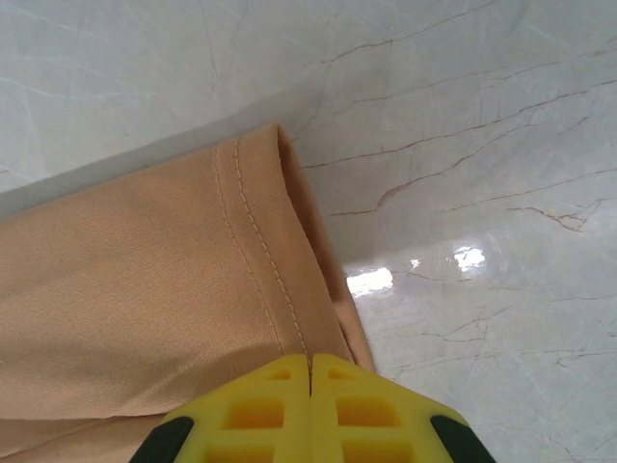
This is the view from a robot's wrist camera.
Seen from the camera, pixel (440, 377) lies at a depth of 13.2 centimetres.
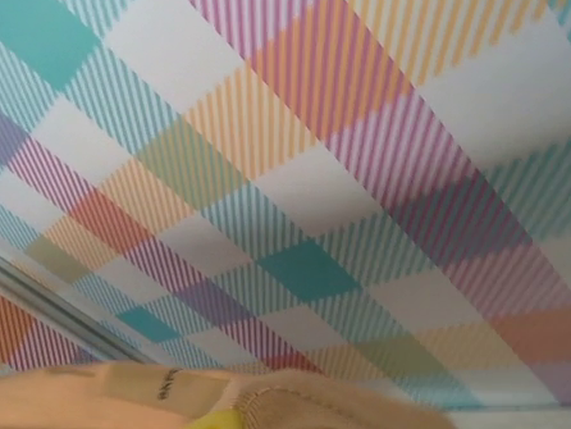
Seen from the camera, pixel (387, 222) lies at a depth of 46.2 centimetres.
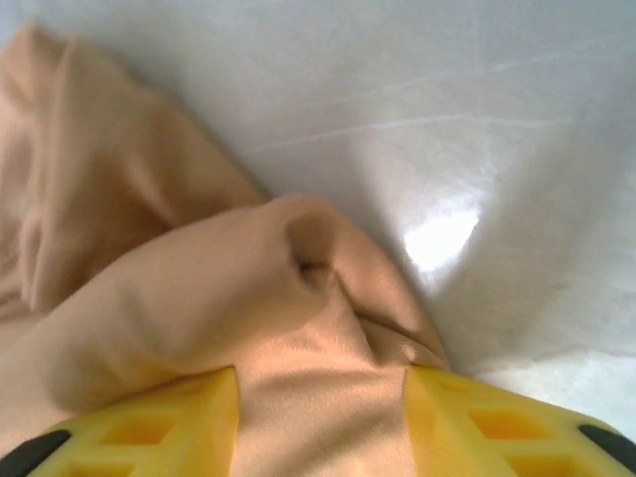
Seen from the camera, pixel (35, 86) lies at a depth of 8.1 centimetres.
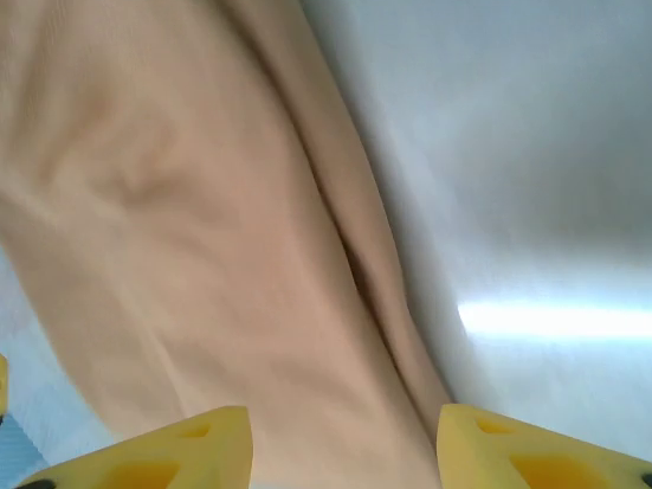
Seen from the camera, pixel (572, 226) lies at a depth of 9.7 centimetres.
